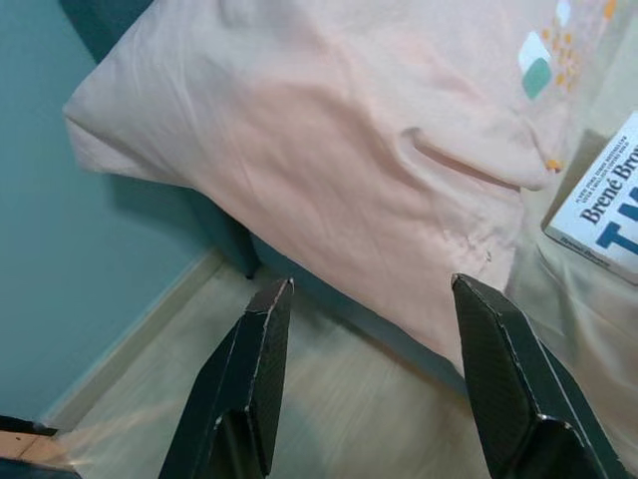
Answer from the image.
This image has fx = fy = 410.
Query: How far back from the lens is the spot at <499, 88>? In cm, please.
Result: 25.3
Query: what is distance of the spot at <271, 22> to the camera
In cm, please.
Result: 24.8
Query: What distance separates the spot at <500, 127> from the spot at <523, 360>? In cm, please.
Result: 20.9
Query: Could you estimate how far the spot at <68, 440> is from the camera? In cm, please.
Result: 74.2
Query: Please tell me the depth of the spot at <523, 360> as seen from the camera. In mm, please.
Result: 75
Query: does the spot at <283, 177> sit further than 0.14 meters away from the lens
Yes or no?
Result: Yes
